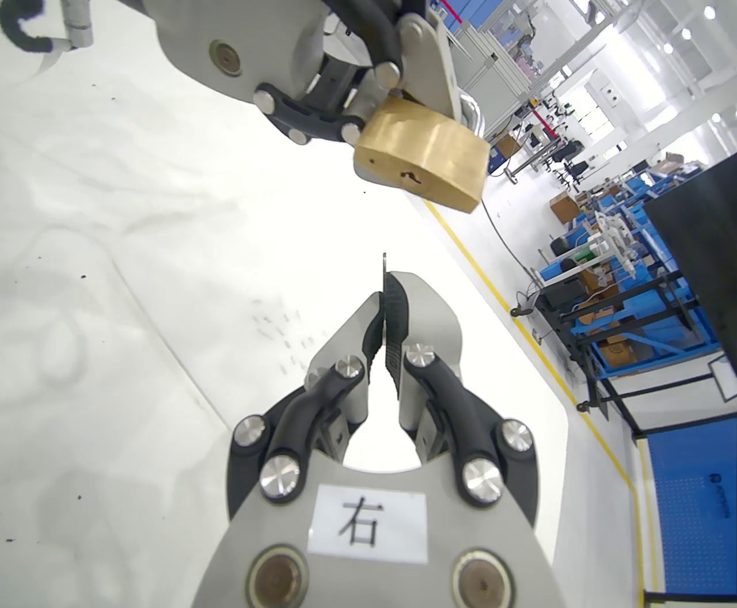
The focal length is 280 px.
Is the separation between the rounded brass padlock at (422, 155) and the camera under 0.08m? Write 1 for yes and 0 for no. 0
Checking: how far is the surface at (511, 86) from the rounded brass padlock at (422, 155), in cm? 336cm
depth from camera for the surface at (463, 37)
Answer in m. 2.57m
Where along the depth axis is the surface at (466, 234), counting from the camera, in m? 2.34m
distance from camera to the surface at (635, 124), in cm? 433cm
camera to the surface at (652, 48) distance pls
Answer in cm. 373cm
